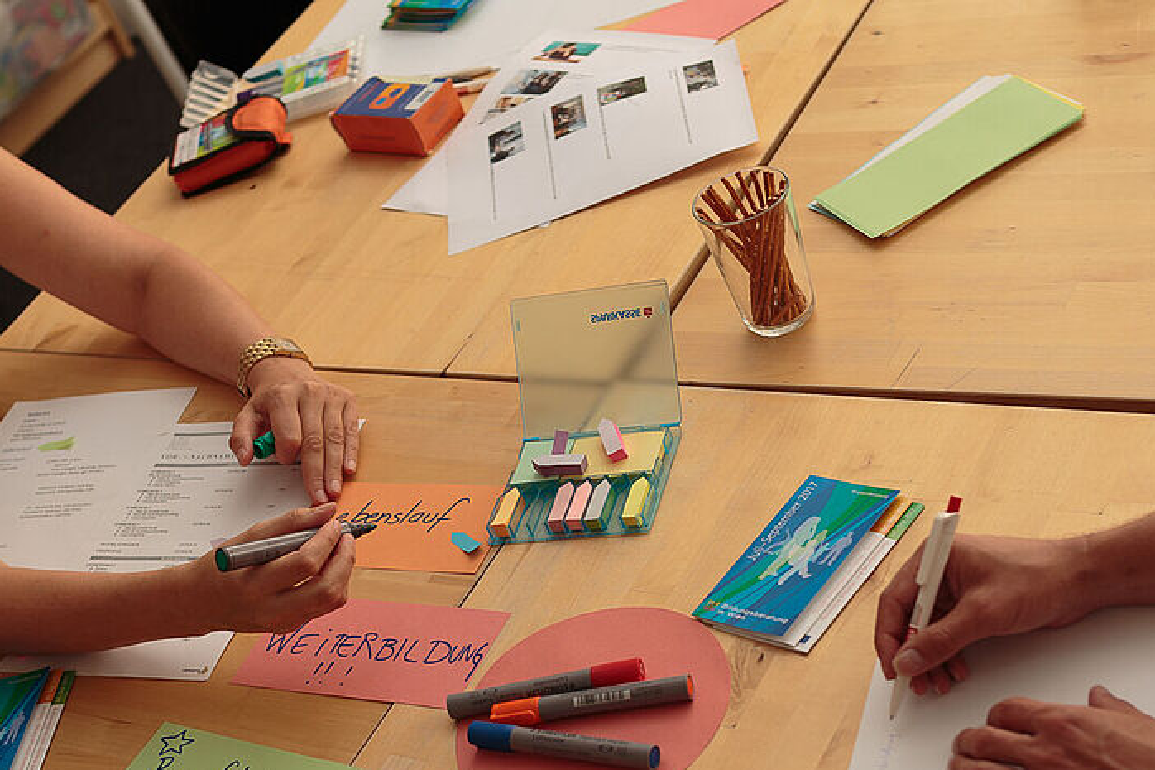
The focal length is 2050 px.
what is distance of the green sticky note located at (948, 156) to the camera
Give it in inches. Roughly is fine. about 62 inches
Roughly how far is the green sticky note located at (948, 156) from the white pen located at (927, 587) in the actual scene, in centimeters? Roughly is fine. about 53 centimeters
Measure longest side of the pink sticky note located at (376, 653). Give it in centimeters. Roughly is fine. about 18 centimeters
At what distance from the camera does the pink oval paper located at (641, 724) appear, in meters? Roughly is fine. about 1.21 meters
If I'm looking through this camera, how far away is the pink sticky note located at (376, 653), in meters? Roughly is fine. about 1.33 meters
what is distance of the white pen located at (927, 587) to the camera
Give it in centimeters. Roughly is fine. about 115 centimeters
